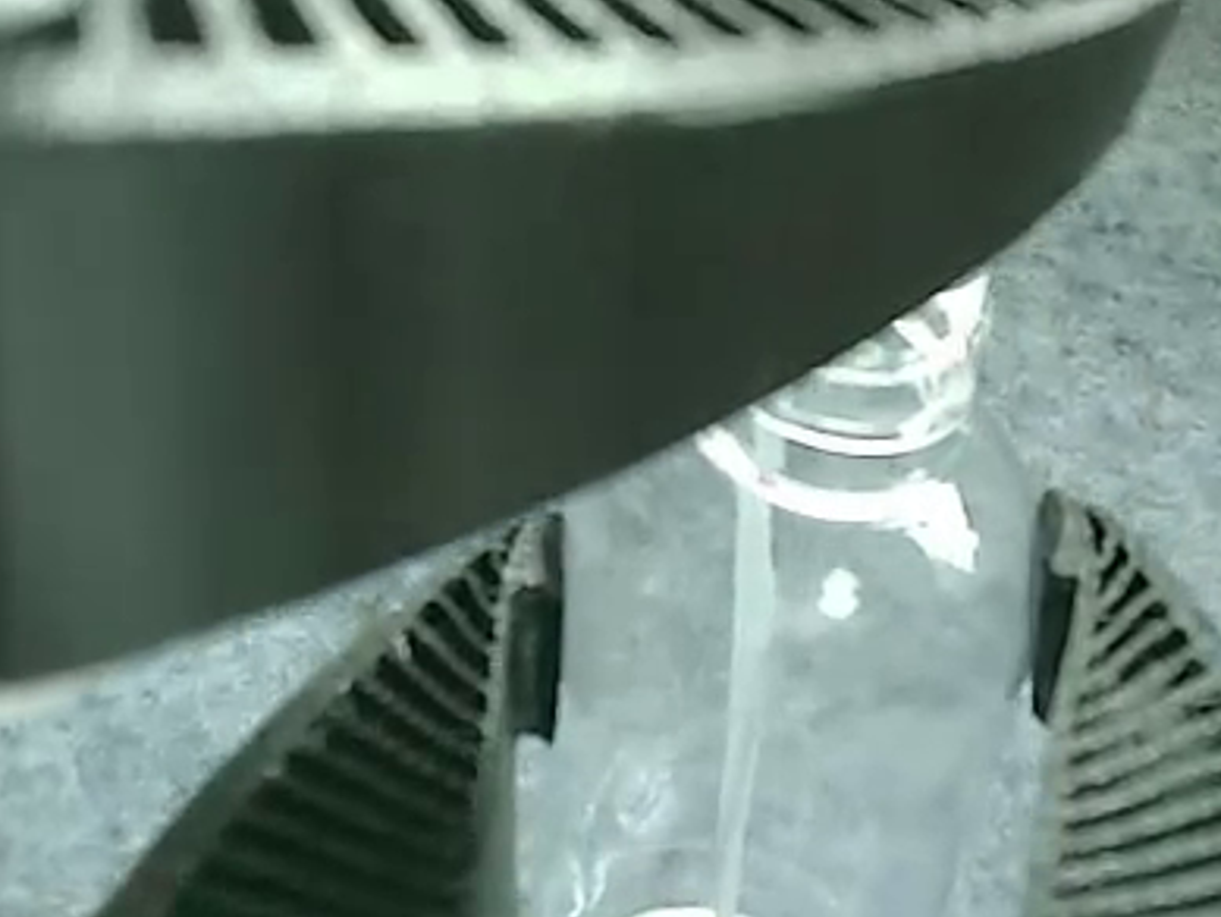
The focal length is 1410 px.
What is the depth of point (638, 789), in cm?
12.7
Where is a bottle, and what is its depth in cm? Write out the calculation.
Position in the image: (795, 613)
Edge pixels: (562, 647), (1026, 653)
Apparent span = √((1026 − 562)² + (653 − 647)²) = 464 px
Physical span ≈ 4.0 cm
Distance = focal length × physical span ÷ apparent span = 1410 × 4.0 ÷ 464 = 12.2 cm
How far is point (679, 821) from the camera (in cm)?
12.8
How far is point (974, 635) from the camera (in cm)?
11.9
